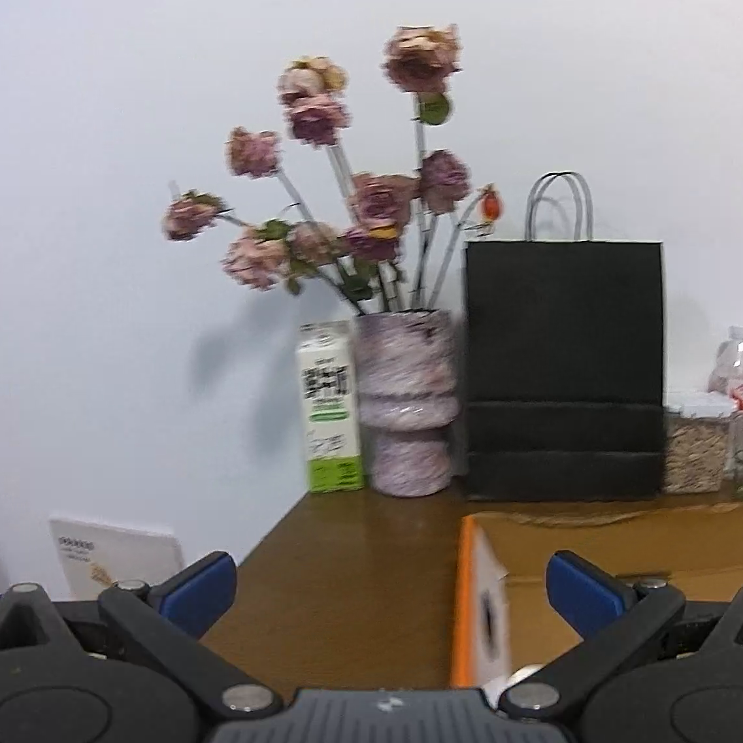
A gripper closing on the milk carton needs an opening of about 2.9 in.
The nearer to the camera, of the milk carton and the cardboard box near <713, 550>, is the cardboard box.
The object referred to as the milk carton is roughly 9.2 in long.
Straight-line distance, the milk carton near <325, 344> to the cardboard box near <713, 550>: 20.9 in.
